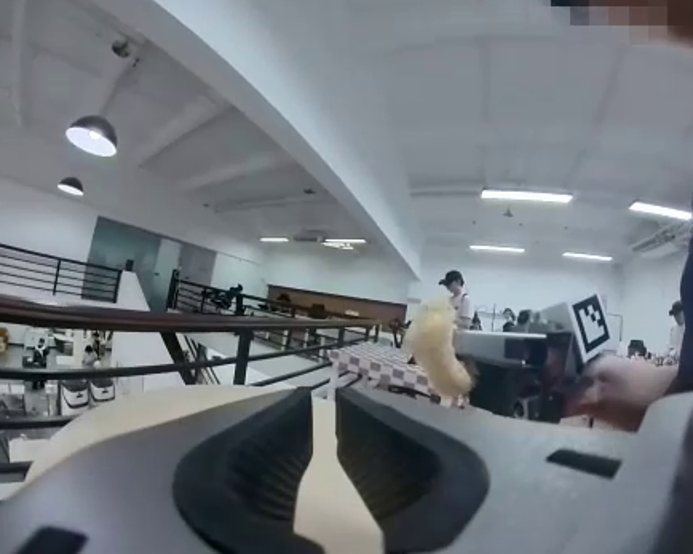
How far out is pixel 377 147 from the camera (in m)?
2.28

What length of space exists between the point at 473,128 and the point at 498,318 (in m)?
4.26

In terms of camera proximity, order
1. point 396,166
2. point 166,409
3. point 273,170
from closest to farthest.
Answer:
point 166,409, point 396,166, point 273,170

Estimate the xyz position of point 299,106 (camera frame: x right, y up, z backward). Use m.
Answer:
(-0.243, 0.942, -1.134)

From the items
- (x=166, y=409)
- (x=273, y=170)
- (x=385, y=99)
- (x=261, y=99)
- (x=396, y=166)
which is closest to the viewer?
(x=166, y=409)

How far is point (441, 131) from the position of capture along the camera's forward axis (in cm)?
246.1

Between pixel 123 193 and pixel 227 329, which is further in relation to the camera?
pixel 123 193

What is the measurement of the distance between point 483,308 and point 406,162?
3859 mm

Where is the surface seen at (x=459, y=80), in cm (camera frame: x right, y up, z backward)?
(106.5, 177.6, -173.6)

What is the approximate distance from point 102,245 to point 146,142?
196.6cm

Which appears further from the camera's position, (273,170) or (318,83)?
(273,170)

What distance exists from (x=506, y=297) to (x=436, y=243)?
2.08m

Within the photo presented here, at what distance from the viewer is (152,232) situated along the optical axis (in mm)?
3682

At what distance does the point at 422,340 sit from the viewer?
0.21m

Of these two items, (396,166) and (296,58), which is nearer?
(296,58)

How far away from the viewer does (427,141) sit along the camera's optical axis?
8.723ft

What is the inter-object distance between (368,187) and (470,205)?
2.77 metres

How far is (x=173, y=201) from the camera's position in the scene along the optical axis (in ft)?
12.92

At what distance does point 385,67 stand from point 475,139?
1411 millimetres

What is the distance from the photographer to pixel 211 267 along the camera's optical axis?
15.896 feet

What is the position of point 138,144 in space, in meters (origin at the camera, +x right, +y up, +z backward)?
(-3.152, 2.056, -2.607)

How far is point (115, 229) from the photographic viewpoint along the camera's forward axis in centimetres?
315.9

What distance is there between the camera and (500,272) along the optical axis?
519.5 centimetres
